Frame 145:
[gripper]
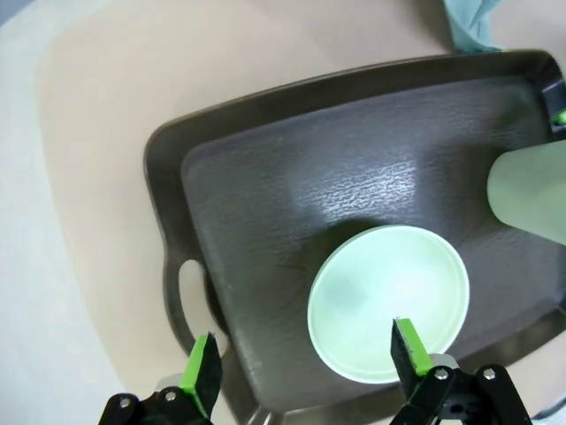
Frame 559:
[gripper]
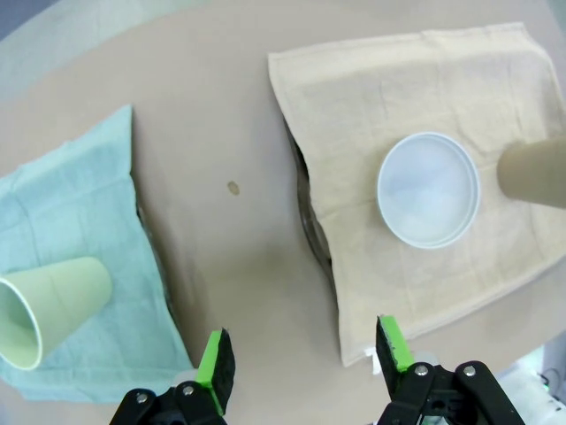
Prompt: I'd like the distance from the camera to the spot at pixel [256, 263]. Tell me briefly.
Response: Approximately 35.4 cm.

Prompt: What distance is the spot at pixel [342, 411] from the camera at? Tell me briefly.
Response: Approximately 38.1 cm.

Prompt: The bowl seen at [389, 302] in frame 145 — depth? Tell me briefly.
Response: About 22.6 cm.

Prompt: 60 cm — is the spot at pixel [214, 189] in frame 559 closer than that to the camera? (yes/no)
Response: Yes.

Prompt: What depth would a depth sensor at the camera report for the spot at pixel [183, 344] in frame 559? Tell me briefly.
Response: Around 32.3 cm.

